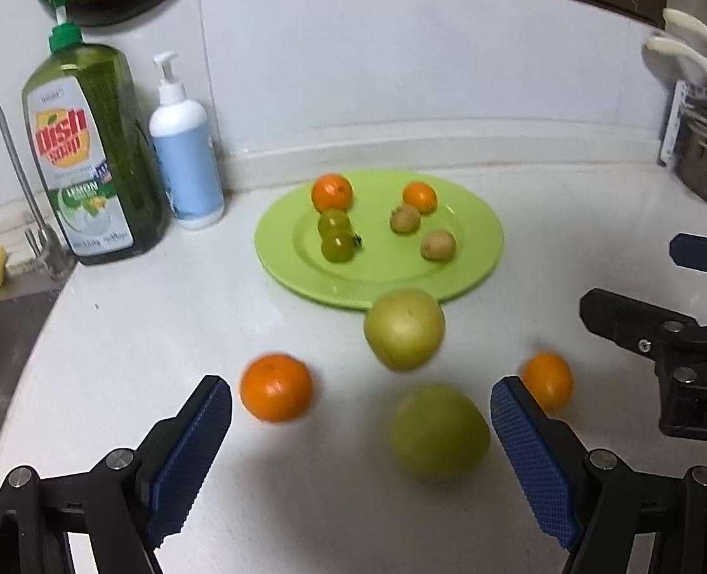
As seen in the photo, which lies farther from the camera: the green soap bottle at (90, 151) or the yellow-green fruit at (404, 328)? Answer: The green soap bottle is farther.
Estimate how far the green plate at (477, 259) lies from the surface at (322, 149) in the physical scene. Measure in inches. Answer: Roughly 9 in.
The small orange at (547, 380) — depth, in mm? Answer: Close to 198 mm.
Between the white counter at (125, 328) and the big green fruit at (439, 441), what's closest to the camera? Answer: the big green fruit
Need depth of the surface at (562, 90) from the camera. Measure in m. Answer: Its depth is about 0.45 m.
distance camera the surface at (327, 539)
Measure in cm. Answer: Close to 16 cm.
